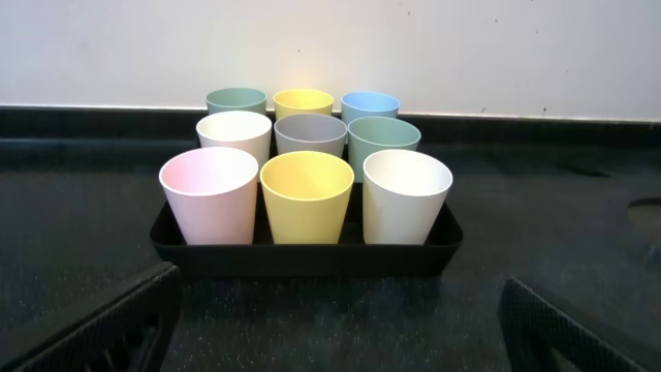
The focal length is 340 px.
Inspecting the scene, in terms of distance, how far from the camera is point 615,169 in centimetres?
49.2

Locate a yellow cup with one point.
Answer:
[306, 194]

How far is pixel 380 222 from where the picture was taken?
0.914 ft

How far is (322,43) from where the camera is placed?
44.4 centimetres

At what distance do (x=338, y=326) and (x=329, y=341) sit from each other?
0.048 ft

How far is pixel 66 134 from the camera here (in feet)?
1.564

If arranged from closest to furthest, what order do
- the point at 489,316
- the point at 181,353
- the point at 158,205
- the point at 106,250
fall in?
the point at 181,353 → the point at 489,316 → the point at 106,250 → the point at 158,205

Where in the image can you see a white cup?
[406, 194]

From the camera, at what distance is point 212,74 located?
0.455m

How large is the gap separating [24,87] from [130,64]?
0.501 ft

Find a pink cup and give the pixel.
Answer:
(210, 194)

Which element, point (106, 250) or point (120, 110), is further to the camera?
point (120, 110)

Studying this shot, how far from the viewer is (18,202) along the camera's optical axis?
14.35 inches

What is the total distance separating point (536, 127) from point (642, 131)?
0.180 m

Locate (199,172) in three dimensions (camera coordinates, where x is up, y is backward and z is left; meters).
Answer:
(0.013, -0.290, 0.107)

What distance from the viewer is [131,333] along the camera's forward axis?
0.255 ft

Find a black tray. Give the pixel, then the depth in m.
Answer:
(309,257), 0.273 m

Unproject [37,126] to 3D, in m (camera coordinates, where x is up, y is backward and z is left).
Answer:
(0.085, -0.468, 0.403)

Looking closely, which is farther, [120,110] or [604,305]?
[120,110]

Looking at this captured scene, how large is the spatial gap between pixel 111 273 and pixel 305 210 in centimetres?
18.4

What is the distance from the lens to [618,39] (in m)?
0.468
